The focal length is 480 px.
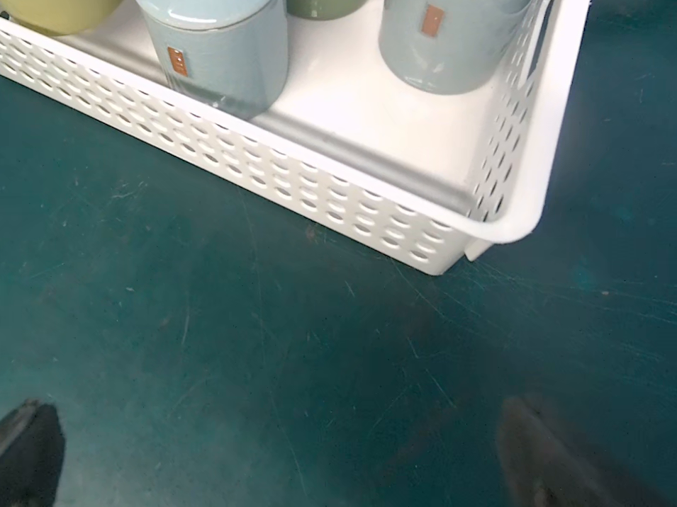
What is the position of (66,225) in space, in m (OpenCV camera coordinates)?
(-0.159, -0.015, 0.260)

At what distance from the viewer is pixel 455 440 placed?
250 millimetres

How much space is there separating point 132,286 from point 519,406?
0.215 metres

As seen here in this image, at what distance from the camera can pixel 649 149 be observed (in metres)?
0.314

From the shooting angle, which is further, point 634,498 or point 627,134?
point 627,134

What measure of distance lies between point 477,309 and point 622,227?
0.099 metres

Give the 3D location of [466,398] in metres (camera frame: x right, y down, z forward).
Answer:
(0.059, 0.062, 0.256)

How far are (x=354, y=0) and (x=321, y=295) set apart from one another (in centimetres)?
19.2

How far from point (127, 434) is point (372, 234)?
14.9 cm

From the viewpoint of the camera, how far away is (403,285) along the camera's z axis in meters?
0.271

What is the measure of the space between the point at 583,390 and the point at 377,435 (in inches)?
4.05

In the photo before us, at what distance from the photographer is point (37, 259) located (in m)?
0.252

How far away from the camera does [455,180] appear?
29.5 cm

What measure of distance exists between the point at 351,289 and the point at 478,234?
3.52 inches

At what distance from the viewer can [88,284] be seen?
9.89 inches

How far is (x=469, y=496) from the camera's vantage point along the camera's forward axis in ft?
0.799

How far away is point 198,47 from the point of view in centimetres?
22.2

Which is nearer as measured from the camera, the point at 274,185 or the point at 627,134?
the point at 274,185

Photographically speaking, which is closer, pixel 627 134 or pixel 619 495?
pixel 619 495

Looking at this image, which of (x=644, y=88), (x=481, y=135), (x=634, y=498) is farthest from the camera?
(x=644, y=88)

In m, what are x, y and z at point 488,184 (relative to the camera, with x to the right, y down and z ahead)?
(0.074, -0.035, 0.253)

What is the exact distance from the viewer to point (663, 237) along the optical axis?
0.296m

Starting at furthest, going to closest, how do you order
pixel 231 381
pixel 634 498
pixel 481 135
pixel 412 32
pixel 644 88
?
1. pixel 644 88
2. pixel 481 135
3. pixel 412 32
4. pixel 231 381
5. pixel 634 498
